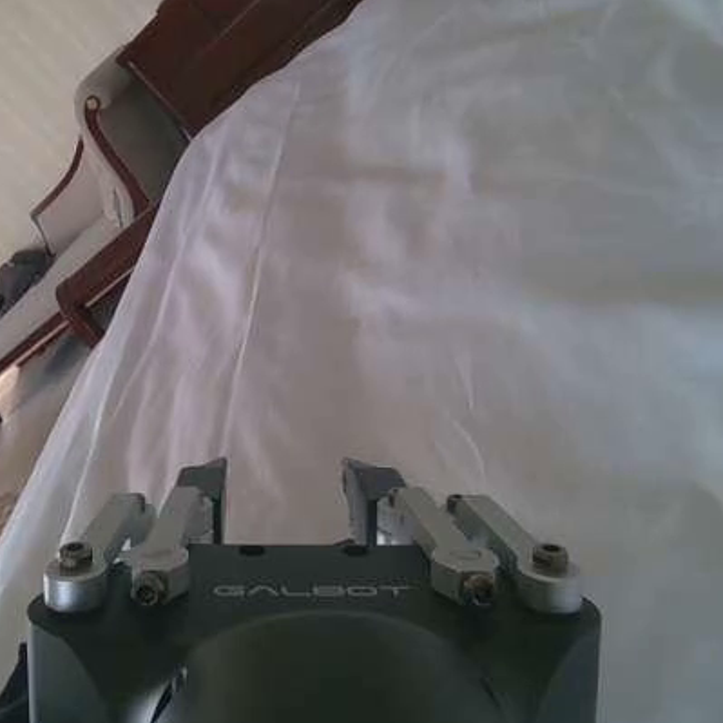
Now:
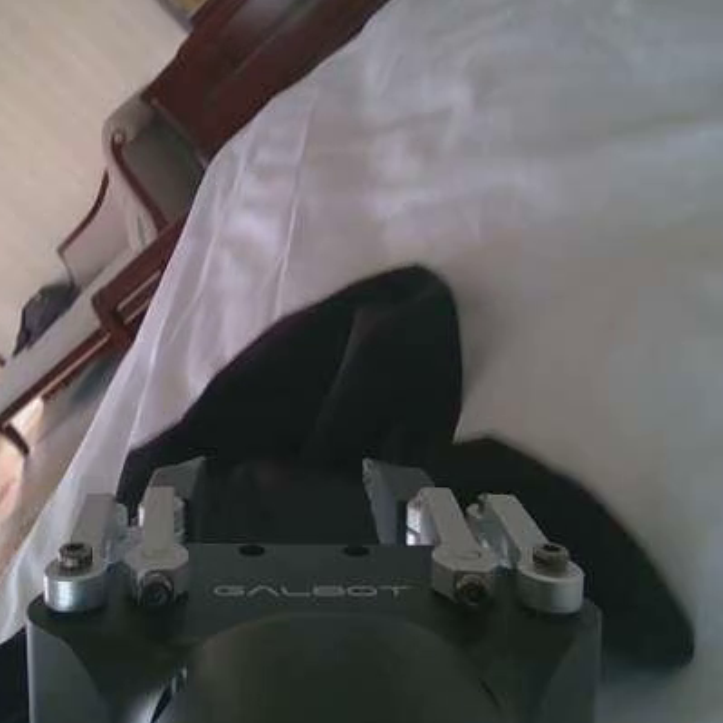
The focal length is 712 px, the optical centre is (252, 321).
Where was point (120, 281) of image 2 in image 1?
[87, 271]
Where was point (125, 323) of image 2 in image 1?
[94, 317]
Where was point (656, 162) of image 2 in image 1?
[712, 355]
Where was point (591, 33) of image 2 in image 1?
[620, 110]
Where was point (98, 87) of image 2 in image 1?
[74, 45]
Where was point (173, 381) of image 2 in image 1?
[112, 473]
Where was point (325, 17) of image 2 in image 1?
out of view
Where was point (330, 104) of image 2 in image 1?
[309, 115]
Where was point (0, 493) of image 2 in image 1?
out of view
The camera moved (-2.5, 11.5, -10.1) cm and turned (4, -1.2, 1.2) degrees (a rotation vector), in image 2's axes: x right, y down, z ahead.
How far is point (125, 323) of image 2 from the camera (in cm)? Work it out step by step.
Same point in image 1: (94, 317)
Lens distortion: small
Without the rotation = (94, 317) rotated by (-4, 1.2, -1.2) degrees = (110, 370)
Parallax in y = 370 - 323 = 47 px
Pixels from centre = 370 - 321 = 49 px
Depth = (focal length * move down - pixels from centre * move ahead) / parallax = (712 * 11.5 - 49 * (-10.1)) / 47 = (8188 - (-494.9)) / 47 = 8682.9 / 47 = 184.7 cm
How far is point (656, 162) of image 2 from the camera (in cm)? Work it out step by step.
Same point in image 1: (712, 355)
Lens distortion: small
Without the rotation = (712, 355) rotated by (-4, 1.2, -1.2) degrees = (737, 396)
Parallax in y = 396 - 162 = 234 px
Pixels from centre = 396 - 321 = 75 px
Depth = (focal length * move down - pixels from centre * move ahead) / parallax = (712 * 11.5 - 75 * (-10.1)) / 234 = (8188 - (-757.5)) / 234 = 8945.5 / 234 = 38.2 cm
